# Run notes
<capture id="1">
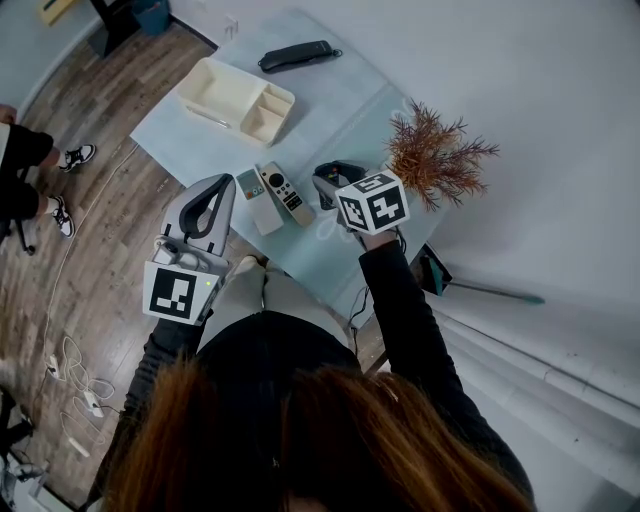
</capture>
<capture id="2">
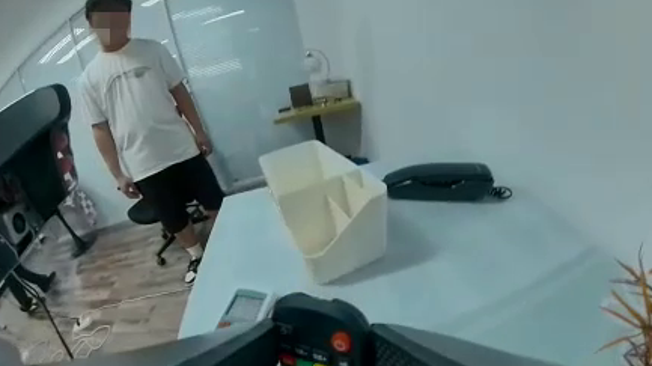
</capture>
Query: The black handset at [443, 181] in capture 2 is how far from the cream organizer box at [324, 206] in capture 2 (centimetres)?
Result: About 21.5 centimetres.
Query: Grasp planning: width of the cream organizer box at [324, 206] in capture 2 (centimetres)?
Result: Probably around 13.7 centimetres.
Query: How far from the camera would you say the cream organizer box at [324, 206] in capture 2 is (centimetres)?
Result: Close to 30.9 centimetres.
